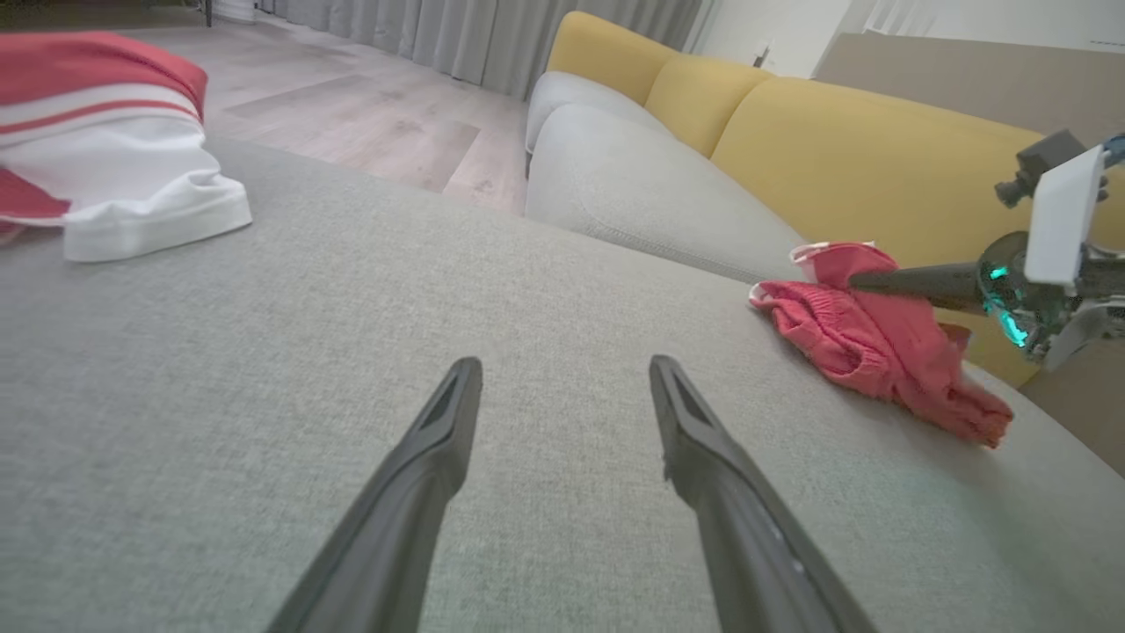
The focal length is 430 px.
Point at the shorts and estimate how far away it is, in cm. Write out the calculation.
Position in the image: (879, 352)
Opposite edges: (853, 390), (932, 307)
Span in pixels = √((932 − 853)² + (390 − 307)²) = 115 px
Real span ≈ 7.4 cm
Depth = focal length × real span / span in pixels = 430 × 7.4 / 115 = 27.7 cm
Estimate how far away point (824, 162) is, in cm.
100.4
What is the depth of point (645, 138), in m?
1.19
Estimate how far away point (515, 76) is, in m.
3.28
